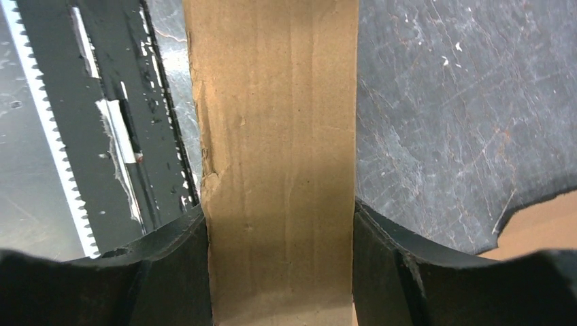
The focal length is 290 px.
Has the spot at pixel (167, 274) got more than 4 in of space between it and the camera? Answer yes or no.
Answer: No.
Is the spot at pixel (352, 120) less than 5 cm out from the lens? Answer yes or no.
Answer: No.
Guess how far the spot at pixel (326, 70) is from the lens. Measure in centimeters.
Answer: ~10.4 cm.
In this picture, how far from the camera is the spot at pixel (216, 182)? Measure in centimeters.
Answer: ~10.8 cm.
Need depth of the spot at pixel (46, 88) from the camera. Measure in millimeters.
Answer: ~299 mm.
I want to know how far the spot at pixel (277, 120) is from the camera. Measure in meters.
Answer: ~0.106 m.
